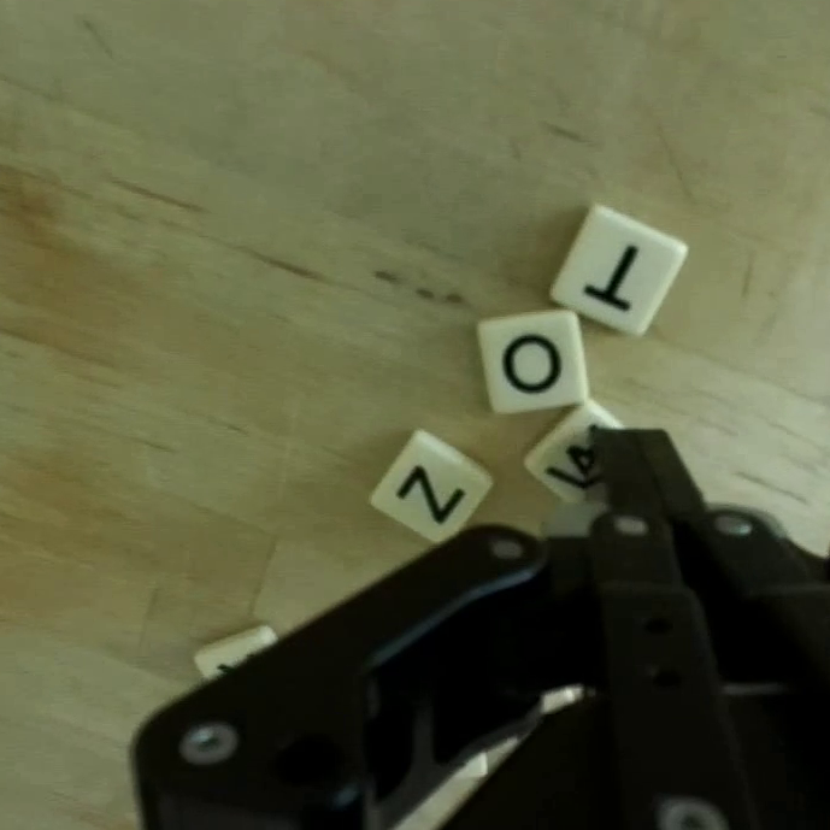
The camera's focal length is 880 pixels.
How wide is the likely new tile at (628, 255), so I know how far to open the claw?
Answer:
0.8 in
